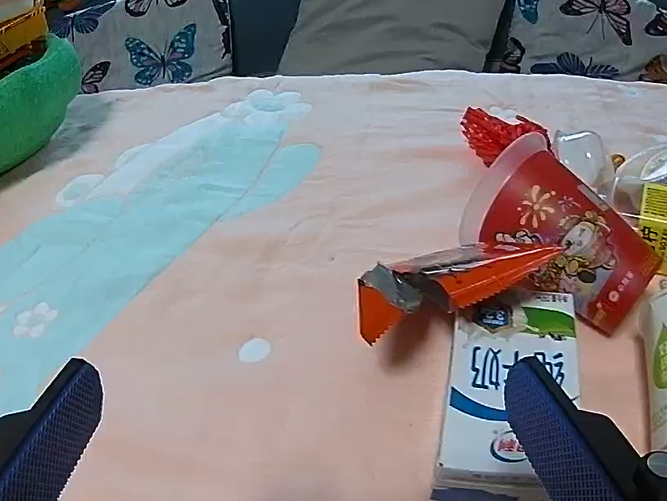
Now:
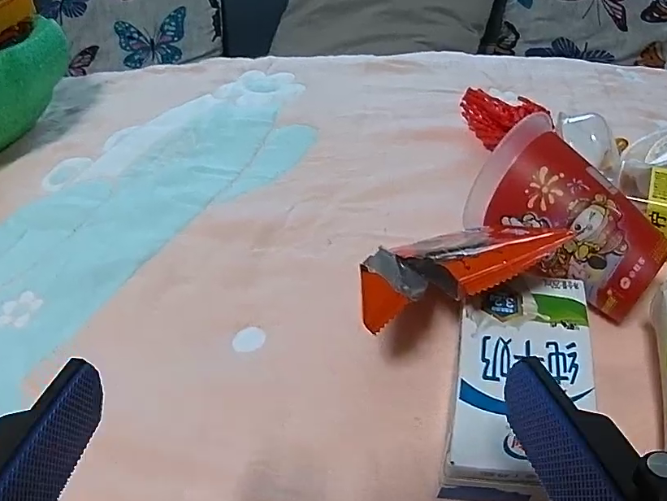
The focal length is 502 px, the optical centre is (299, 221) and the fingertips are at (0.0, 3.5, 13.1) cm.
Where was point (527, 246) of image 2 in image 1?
[516, 261]
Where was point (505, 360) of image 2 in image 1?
[494, 369]
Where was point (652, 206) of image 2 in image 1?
[644, 221]
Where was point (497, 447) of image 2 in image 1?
[485, 452]
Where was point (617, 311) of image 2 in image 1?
[607, 323]
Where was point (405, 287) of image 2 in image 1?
[401, 301]
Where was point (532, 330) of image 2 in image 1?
[521, 341]
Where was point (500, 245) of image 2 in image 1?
[491, 260]
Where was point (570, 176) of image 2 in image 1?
[562, 193]
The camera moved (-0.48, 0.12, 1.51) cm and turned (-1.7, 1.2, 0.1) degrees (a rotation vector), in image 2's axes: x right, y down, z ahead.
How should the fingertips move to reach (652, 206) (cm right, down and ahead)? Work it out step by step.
Match in image 1: (644, 221)
Lens distortion: too large to triangulate
Estimated depth ≈ 25.5 cm
Right of the camera ≈ 22.0 cm
Down from the camera ≈ -0.9 cm
Offset = (right, down, depth) - fingertips = (22.0, -0.9, 25.5) - (0.0, 3.5, 13.1) = (22.0, -4.4, 12.4) cm
Between the fingers? no
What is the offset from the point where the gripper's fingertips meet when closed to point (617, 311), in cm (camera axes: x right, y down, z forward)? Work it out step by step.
Match in image 1: (607, 323)
Lens distortion: too large to triangulate
Estimated depth ≈ 23.1 cm
Right of the camera ≈ 17.4 cm
Down from the camera ≈ 4.9 cm
Offset = (right, down, depth) - fingertips = (17.4, 4.9, 23.1) - (0.0, 3.5, 13.1) = (17.4, 1.4, 10.0) cm
Between the fingers? no
